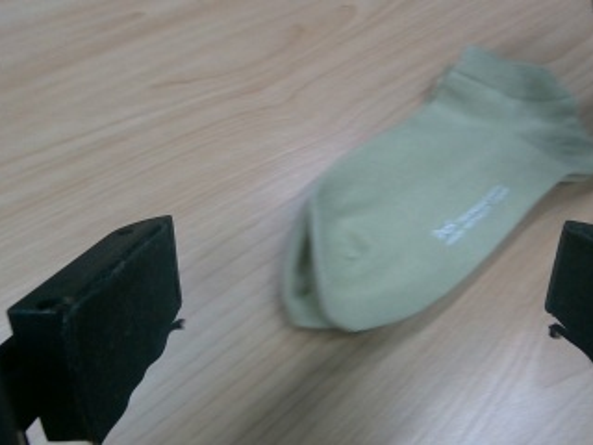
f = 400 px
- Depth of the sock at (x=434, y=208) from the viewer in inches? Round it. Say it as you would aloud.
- eight inches
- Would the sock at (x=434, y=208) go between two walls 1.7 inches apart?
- no
